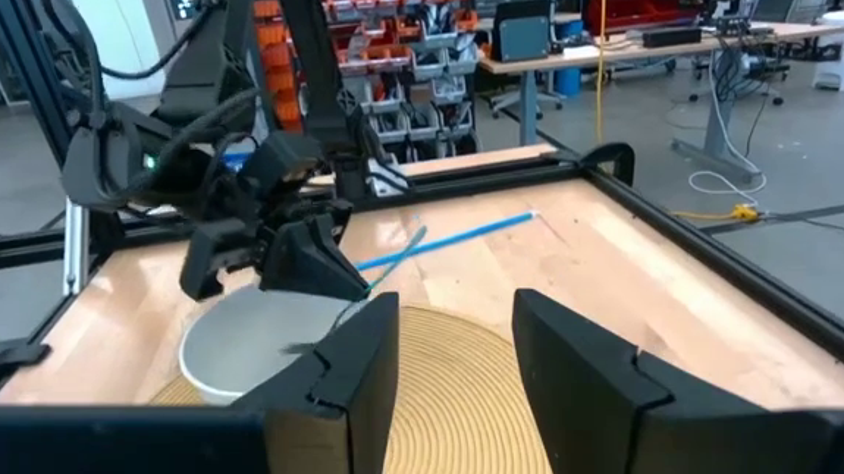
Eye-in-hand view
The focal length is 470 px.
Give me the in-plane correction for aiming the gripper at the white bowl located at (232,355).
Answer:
16.5 centimeters to the left; 19.4 centimeters down
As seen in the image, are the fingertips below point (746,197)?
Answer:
yes
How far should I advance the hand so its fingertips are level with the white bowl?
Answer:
24.8 centimeters
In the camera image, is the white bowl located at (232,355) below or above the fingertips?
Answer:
below
